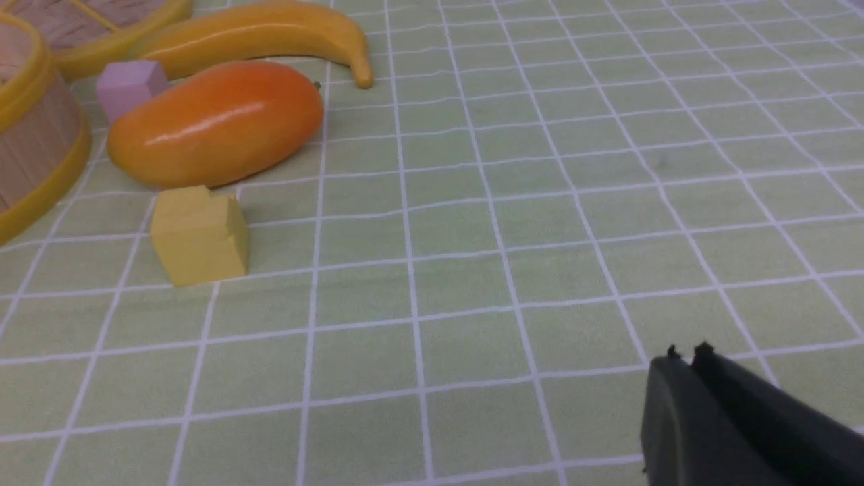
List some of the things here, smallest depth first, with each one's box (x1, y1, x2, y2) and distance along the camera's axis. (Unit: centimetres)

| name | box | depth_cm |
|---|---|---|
| yellow block | [150, 186, 249, 287] | 29.0 |
| orange papaya | [106, 61, 324, 189] | 34.0 |
| round wooden basket | [0, 13, 91, 245] | 35.3 |
| pink cube | [96, 61, 170, 124] | 39.5 |
| yellow banana | [127, 0, 373, 88] | 45.7 |

